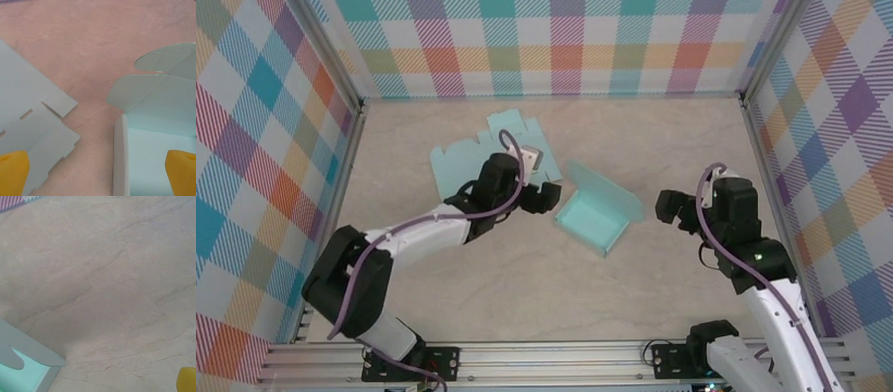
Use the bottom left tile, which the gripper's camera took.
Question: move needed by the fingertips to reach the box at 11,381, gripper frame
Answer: 12.0 centimeters left, 18.8 centimeters down and 16.9 centimeters forward.

